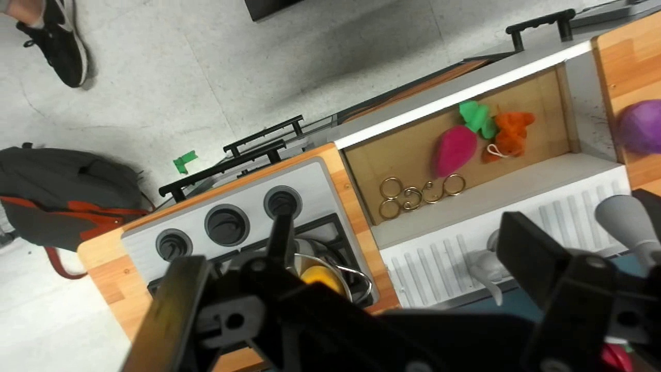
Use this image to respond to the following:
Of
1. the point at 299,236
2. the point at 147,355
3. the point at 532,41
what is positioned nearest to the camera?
the point at 147,355

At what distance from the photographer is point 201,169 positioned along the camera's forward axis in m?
1.063

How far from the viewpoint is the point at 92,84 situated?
1.003 meters

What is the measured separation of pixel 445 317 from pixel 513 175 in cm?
53.3

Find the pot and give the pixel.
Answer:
[301, 260]

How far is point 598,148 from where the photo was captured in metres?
0.500

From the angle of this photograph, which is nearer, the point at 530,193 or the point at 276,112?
the point at 530,193

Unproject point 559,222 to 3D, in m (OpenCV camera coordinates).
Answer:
(0.293, 0.046, 0.486)

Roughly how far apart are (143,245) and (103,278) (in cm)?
9.4

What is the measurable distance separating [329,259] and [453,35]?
734 mm

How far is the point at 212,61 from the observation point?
3.210 feet

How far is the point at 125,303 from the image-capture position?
1.793ft

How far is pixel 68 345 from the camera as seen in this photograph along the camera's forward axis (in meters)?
1.231

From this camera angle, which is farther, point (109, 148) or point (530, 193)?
point (109, 148)

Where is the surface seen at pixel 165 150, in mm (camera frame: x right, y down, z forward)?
(-455, -101, 1048)

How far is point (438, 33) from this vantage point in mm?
948

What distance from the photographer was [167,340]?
8.0 cm

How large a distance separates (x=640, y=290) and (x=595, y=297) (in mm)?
27
